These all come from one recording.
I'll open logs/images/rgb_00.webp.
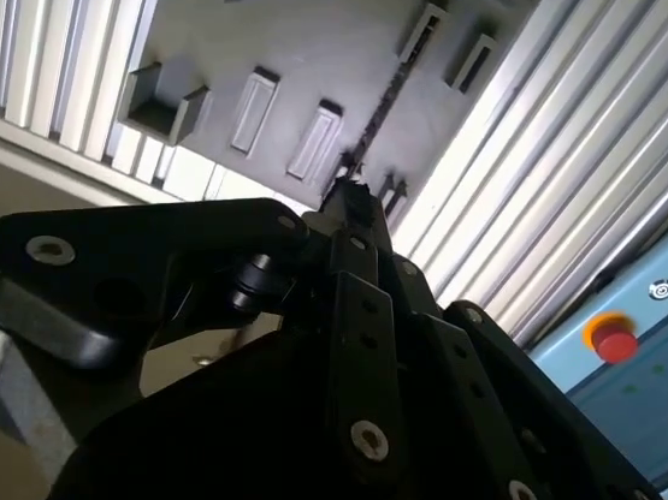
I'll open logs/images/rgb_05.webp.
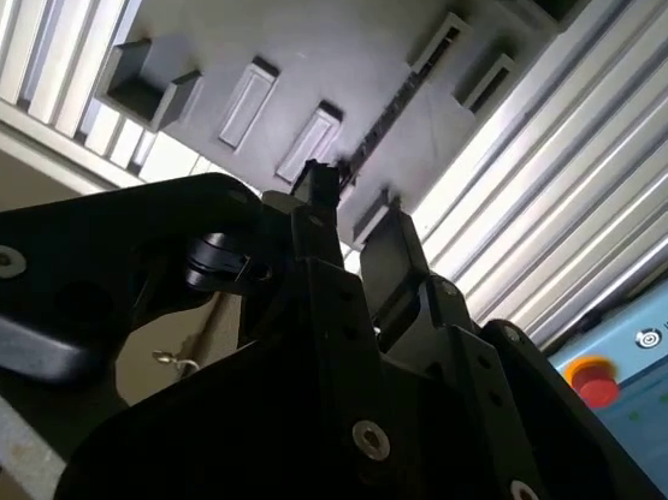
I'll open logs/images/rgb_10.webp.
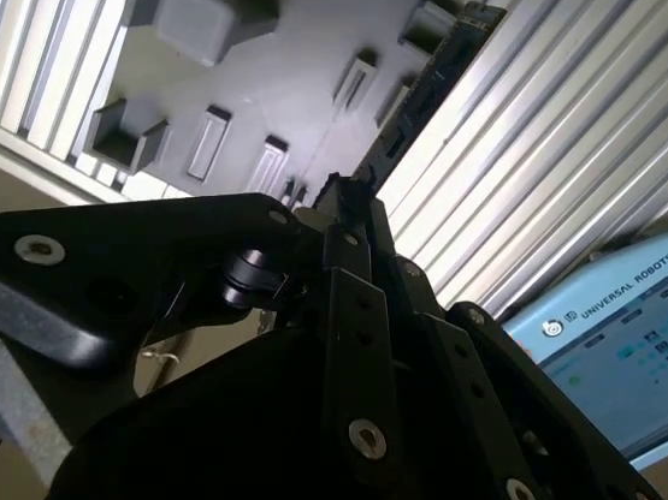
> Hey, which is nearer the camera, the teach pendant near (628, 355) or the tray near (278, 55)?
the tray
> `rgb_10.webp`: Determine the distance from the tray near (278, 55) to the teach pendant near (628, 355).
37.7 centimetres
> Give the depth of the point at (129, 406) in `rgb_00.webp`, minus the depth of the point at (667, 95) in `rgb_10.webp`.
-26.8 centimetres
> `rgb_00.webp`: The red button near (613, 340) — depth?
34.3 centimetres
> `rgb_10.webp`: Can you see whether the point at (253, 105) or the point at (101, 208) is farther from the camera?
the point at (253, 105)
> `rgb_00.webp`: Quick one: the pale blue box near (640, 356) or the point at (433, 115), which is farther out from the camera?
the pale blue box near (640, 356)
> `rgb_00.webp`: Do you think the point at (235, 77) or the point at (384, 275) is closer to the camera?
the point at (384, 275)
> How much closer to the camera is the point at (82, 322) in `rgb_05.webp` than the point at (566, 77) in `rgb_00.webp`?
23.8 centimetres
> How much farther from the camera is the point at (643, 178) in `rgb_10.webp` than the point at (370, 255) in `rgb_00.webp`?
24.1 centimetres
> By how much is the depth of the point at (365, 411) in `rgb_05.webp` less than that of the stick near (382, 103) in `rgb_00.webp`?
24.4 centimetres
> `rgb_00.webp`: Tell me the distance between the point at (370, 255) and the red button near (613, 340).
30.3 centimetres
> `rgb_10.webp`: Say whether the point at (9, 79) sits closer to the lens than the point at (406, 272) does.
no
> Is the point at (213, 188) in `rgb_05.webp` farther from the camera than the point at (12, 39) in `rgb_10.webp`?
no
